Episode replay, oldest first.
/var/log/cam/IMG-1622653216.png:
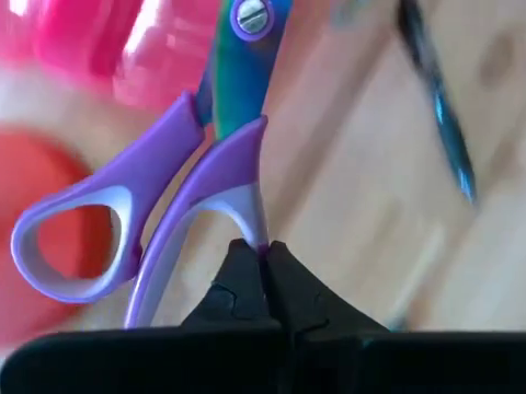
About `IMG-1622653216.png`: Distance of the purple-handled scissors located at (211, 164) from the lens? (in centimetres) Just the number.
9.8
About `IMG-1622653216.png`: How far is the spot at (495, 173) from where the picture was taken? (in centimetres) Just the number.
24.2
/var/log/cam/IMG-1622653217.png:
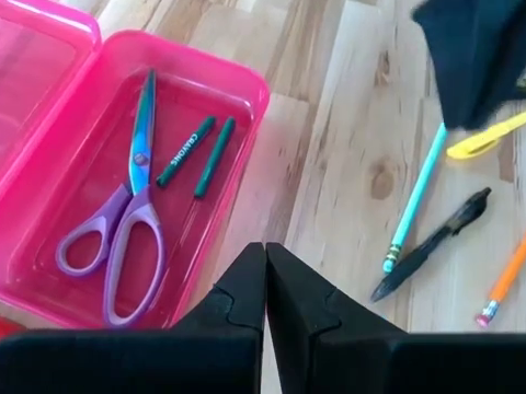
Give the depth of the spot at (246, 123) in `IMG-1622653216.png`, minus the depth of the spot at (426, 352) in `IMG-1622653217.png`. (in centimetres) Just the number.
6.2
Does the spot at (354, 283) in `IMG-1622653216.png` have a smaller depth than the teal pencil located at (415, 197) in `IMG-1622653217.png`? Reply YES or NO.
YES.
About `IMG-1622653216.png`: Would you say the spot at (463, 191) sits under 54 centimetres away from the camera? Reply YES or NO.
YES.
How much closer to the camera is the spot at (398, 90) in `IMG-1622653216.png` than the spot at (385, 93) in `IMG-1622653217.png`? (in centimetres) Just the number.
10.0
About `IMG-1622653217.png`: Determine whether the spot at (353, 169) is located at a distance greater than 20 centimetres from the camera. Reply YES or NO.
YES.
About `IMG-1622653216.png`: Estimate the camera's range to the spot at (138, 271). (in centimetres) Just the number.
10.8
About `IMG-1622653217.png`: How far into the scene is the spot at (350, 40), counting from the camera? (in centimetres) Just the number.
36.6
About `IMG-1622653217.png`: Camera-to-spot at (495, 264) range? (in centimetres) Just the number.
29.4
